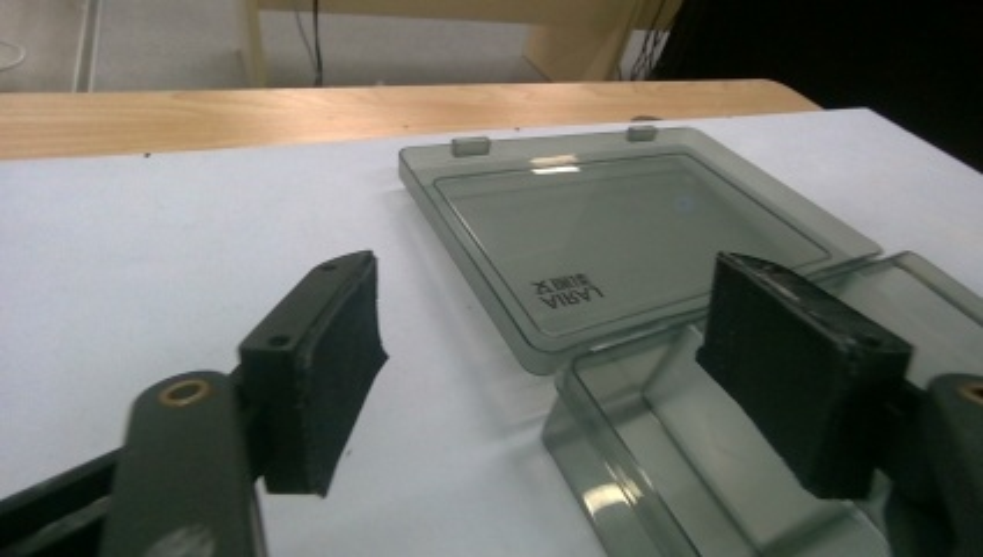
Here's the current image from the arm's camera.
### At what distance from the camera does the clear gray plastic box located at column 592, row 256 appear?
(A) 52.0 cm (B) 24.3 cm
(B)

